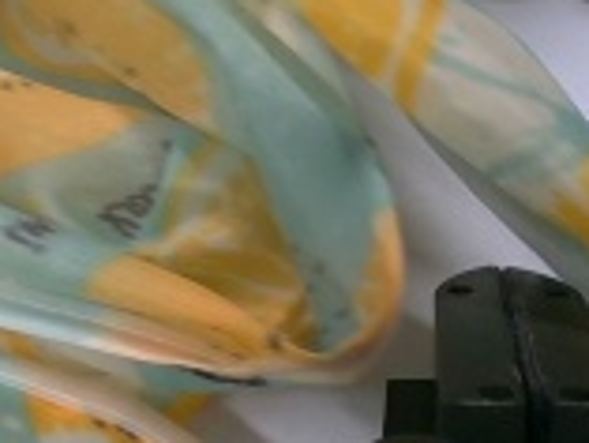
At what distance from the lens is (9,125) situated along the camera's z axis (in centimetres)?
13.2

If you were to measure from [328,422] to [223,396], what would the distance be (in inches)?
0.51

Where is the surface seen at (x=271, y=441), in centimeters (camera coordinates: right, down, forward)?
(-0.3, 2.6, 9.7)

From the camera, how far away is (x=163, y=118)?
131 mm

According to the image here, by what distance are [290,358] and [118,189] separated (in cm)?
4.7

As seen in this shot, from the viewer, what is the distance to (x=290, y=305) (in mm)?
100

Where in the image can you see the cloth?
(13, 234)

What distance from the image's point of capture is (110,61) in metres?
0.13

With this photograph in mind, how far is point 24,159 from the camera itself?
13.3cm

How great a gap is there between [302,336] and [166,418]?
0.060ft

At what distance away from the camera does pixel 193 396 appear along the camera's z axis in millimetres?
99

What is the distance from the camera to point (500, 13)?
142 millimetres

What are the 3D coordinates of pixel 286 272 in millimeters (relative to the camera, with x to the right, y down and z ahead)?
(-1, 6, 101)

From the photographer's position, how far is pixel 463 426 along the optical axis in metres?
0.07
